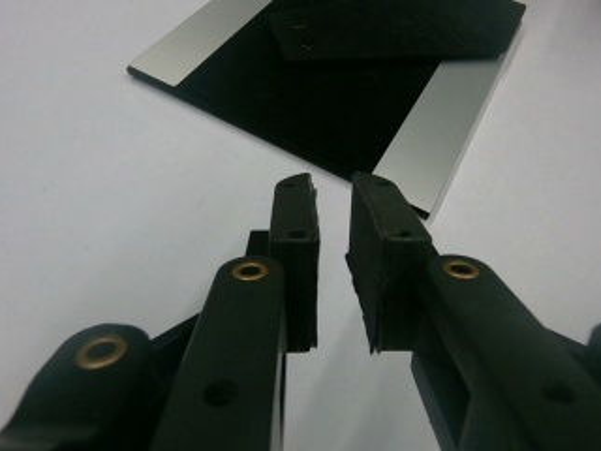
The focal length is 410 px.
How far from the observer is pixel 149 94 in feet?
0.644

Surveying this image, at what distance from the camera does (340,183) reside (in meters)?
0.178

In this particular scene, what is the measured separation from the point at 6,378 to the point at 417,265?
0.132 meters

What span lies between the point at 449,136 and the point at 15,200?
0.626ft

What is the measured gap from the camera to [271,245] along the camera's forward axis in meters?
0.079

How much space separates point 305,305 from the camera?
8.1cm

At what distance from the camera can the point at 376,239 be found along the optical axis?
0.285 ft

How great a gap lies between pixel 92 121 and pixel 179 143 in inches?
1.65

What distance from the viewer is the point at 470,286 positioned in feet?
0.238

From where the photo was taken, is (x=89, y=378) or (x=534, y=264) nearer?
(x=89, y=378)

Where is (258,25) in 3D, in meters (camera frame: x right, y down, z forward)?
(-0.023, -0.111, 0.225)

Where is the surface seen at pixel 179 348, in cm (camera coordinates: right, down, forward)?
(-2.0, 2.0, 6.6)

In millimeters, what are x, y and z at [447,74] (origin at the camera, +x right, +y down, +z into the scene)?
(80, -82, 218)

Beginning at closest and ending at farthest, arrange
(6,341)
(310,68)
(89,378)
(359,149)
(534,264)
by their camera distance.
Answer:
(89,378) < (6,341) < (534,264) < (359,149) < (310,68)

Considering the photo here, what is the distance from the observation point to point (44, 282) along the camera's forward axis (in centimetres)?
14.6

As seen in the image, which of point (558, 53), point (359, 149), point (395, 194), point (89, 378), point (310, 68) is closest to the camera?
point (89, 378)

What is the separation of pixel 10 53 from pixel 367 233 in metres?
0.214

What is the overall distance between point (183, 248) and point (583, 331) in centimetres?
15.4

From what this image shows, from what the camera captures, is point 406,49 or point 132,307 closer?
point 132,307

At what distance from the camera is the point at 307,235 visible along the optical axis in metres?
0.080

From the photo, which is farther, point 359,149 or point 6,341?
point 359,149

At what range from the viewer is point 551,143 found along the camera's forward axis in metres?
0.198
